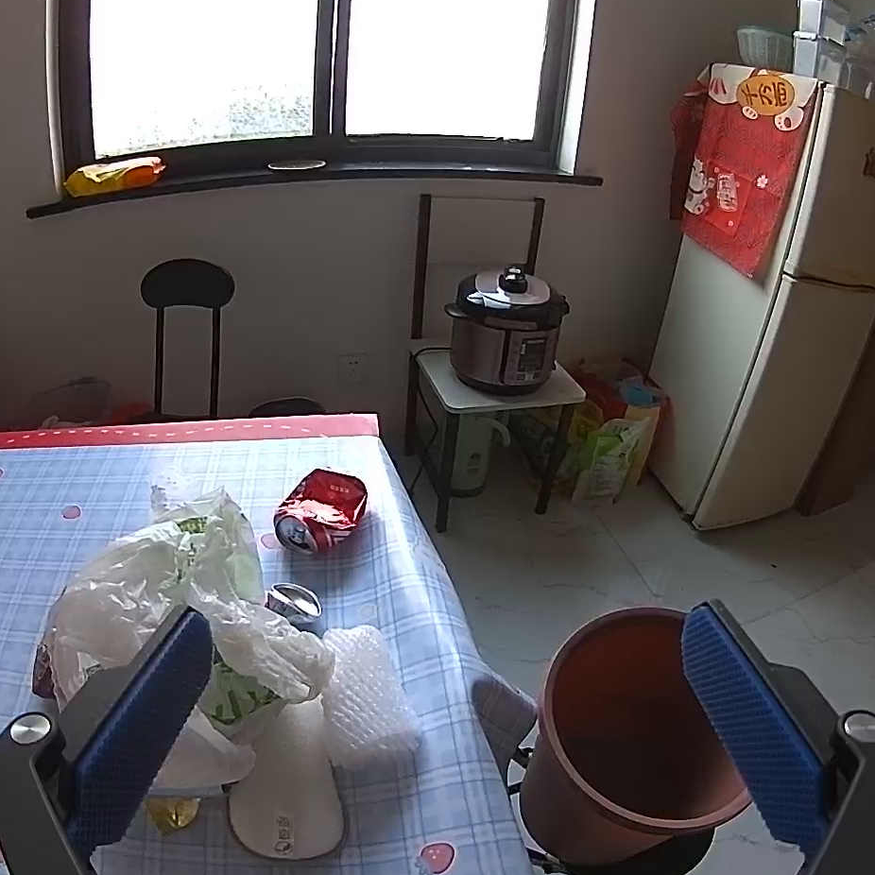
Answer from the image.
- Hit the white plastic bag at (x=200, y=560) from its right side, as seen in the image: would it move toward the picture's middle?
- no
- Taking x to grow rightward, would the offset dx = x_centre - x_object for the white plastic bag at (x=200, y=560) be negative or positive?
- positive
